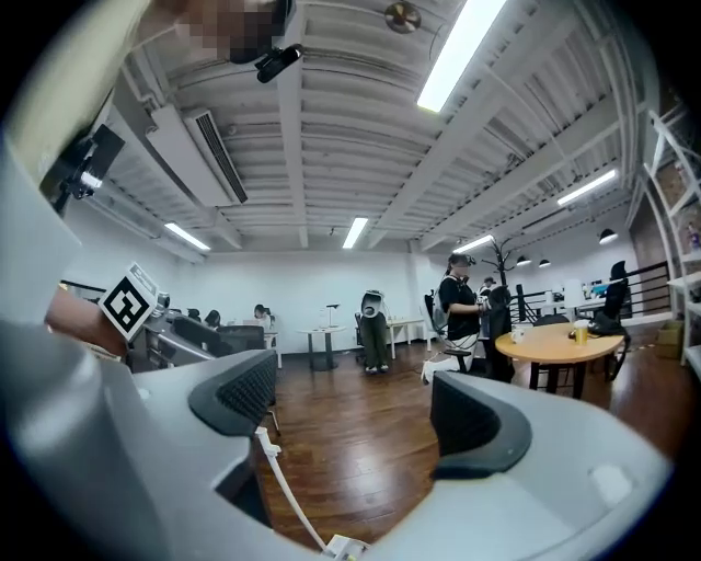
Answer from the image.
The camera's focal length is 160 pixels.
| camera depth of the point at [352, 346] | 369.9 cm |
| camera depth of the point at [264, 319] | 288.0 cm |
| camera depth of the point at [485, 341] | 131.9 cm |
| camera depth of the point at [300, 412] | 137.8 cm |
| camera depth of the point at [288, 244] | 385.1 cm |
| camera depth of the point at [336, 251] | 408.3 cm |
